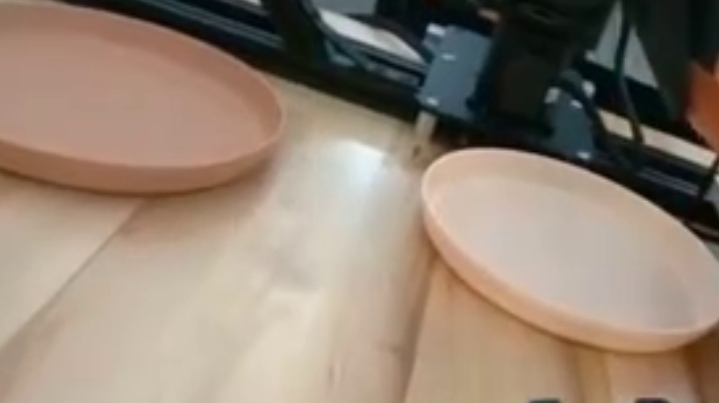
What's the camera's distance to the point at column 538, row 204? Reply in plain English. The camera's distance to the point at column 538, row 204 comes out to 53.8cm.
I want to know how far the point at column 40, row 314 is from the camera. Reply in plain English. The image puts the point at column 40, row 314 at a depth of 33.8cm.
Estimate how far from the lens the point at column 649, row 130 is. Reply in plain English. The depth of the point at column 649, row 130 is 68.2cm.
Need depth of the point at column 470, row 280 from the camera. Reply in plain English. In this image, the depth of the point at column 470, row 280 is roughly 42.9cm.
